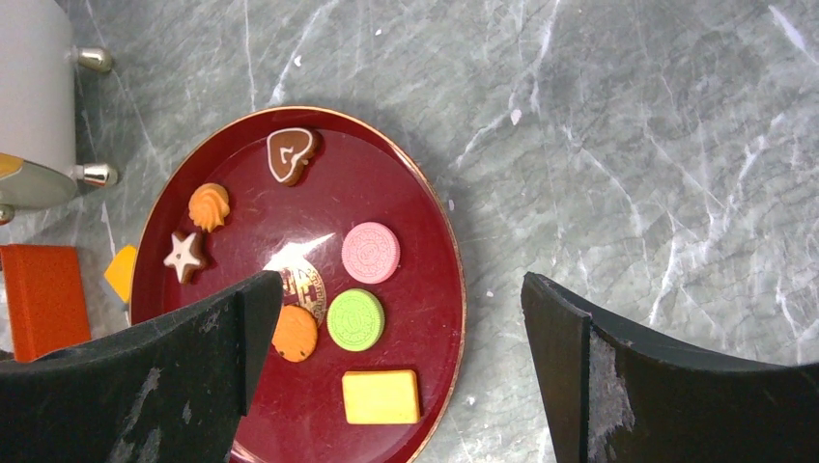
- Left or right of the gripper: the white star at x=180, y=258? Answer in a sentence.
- Aligning the TCP with the white star at x=180, y=258 requires a shift to the left.
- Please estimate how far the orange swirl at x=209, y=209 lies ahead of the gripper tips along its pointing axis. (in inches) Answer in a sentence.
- The fingertips would draw level with the orange swirl at x=209, y=209 after a forward move of 6.4 inches.
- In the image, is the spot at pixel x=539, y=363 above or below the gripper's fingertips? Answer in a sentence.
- In the image, the spot at pixel x=539, y=363 is below the gripper's fingertips.
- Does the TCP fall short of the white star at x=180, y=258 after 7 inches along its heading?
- No.
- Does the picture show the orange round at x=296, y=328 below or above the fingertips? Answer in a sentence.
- In the picture, the orange round at x=296, y=328 is below the fingertips.
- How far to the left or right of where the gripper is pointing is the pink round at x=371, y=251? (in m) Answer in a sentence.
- The side offset from the fingertips to the pink round at x=371, y=251 works out to 0.028 meters left.
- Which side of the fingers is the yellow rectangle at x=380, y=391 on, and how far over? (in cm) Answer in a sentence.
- To be in line with the yellow rectangle at x=380, y=391, the fingertips should slide 2.0 centimeters left.
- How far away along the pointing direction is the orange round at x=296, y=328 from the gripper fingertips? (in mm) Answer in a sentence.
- Counting only the direction the gripper points, the orange round at x=296, y=328 is ahead of the jaw tips by 68 millimeters.
